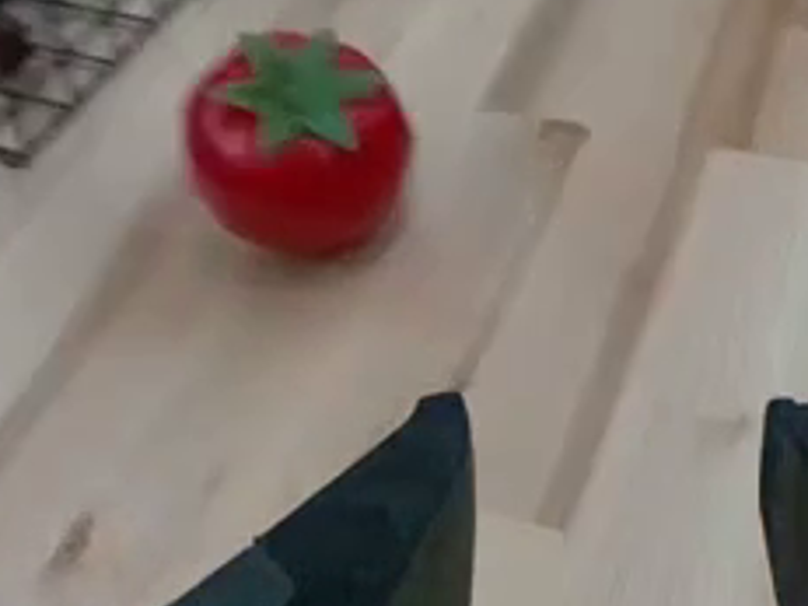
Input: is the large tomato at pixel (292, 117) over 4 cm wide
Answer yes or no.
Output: Yes
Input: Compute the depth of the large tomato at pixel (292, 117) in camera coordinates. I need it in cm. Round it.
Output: 33 cm
